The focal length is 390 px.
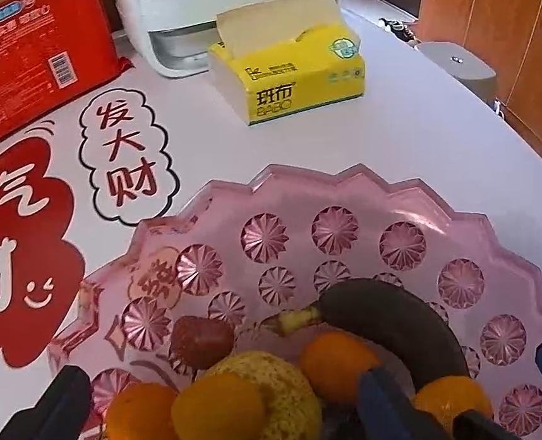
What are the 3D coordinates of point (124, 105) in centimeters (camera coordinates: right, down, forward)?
(-15.4, -12.8, 38.9)

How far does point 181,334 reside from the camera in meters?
0.186

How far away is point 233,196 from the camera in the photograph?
0.218 meters

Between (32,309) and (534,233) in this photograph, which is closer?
(32,309)

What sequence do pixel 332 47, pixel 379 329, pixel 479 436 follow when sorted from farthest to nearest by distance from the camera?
1. pixel 332 47
2. pixel 379 329
3. pixel 479 436

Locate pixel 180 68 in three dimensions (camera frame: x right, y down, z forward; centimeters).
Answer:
(-9.6, -17.3, 40.7)

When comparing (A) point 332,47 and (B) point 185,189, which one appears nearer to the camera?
(B) point 185,189

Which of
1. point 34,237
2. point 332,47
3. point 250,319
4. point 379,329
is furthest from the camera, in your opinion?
point 332,47

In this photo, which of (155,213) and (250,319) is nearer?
(250,319)

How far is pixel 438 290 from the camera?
21.5 cm

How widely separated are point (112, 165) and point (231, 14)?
0.595 ft

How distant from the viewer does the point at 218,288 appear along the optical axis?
0.216m

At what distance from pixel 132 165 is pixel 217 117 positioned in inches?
3.81

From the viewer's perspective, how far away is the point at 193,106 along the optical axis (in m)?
0.382

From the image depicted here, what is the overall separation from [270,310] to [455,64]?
4.060ft

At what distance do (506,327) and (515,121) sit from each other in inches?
69.72

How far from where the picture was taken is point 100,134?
358 mm

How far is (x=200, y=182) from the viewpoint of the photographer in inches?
12.35

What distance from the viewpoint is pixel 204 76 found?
41.9cm

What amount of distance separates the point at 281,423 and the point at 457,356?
10.1cm

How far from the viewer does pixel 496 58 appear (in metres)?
1.489

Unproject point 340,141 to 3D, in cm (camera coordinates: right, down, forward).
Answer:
(6.4, -7.2, 34.7)

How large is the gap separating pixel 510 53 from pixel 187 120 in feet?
5.601
